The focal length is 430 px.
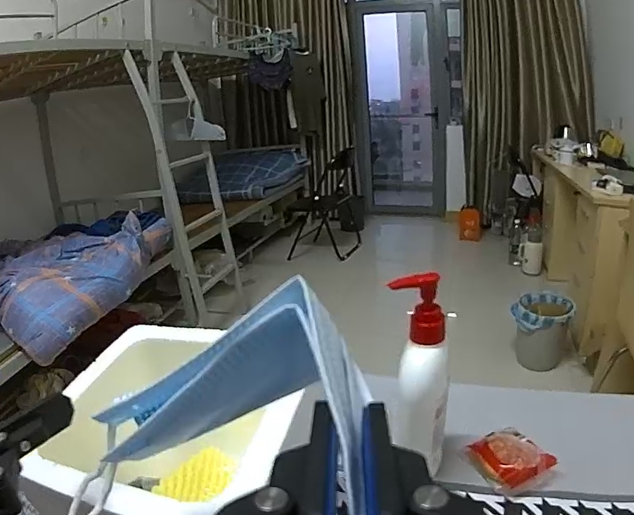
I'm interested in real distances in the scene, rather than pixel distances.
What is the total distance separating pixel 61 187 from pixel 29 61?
1229mm

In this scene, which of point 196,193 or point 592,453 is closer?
point 592,453

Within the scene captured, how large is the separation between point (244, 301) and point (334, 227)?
4.774 feet

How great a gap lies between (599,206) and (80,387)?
176.3 centimetres

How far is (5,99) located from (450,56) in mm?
3418

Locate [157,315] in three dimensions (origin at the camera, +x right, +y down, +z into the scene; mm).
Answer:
(-866, 294, 2201)

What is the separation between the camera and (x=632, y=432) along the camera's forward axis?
13.73 inches

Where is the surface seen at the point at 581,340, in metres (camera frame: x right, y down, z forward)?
(1.178, 0.347, 1.638)

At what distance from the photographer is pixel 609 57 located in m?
2.38

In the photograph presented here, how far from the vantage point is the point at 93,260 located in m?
1.48

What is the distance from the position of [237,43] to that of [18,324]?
258.1cm

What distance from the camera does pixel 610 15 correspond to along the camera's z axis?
2195 millimetres

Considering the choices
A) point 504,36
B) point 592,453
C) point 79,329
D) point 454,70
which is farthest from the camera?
point 454,70

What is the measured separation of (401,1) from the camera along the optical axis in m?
3.38

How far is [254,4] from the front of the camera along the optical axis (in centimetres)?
361.9

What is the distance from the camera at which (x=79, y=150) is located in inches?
99.75

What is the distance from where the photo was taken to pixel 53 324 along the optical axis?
1.22 meters

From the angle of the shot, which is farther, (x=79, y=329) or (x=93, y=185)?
(x=93, y=185)

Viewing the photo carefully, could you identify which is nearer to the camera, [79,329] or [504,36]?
[79,329]

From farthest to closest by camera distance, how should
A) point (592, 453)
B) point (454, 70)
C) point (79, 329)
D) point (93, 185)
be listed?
point (454, 70) → point (93, 185) → point (79, 329) → point (592, 453)

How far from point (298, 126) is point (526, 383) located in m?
2.69

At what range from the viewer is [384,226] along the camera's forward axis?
3.73m

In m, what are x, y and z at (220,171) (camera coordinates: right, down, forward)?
(-0.802, -0.718, 3.476)
